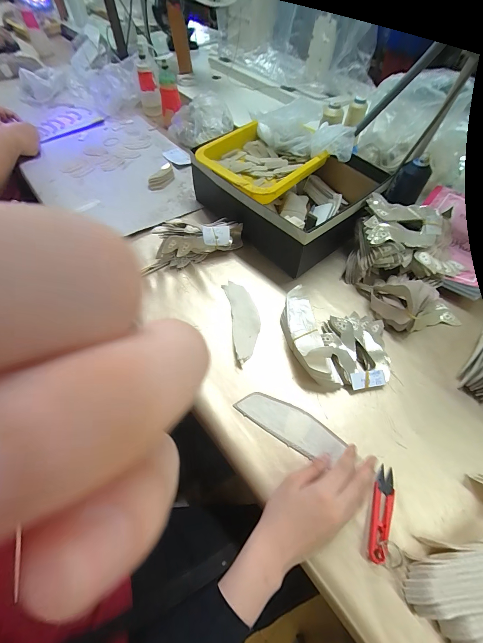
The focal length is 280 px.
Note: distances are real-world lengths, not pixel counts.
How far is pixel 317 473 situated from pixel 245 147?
612 millimetres

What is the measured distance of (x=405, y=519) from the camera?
1.117ft

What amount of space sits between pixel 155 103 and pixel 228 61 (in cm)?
26.0

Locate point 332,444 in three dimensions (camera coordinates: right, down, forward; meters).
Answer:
(0.124, 0.167, 0.381)

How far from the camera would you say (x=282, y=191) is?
0.515 metres

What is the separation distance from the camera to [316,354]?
391 millimetres

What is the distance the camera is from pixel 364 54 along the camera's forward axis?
866 mm

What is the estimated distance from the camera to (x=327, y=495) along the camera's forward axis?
30.9 cm

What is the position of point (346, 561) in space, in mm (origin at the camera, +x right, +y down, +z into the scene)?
(119, 272, 317)

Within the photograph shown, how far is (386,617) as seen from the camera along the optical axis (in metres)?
0.295

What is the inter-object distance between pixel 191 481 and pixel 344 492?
0.284 m

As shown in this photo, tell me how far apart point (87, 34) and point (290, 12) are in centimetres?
67.1

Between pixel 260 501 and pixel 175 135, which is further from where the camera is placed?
pixel 175 135

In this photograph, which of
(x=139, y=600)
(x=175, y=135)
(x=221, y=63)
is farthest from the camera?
(x=221, y=63)

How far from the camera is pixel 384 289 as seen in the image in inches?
18.69

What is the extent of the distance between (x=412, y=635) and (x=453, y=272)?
1.606ft

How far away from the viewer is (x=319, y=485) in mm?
316

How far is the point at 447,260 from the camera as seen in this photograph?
49.1 cm

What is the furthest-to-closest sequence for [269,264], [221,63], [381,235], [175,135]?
[221,63] > [175,135] > [269,264] > [381,235]

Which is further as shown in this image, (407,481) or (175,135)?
(175,135)

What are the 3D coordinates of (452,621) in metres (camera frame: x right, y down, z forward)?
(0.208, 0.295, 0.275)

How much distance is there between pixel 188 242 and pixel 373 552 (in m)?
0.522

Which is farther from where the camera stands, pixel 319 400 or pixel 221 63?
pixel 221 63
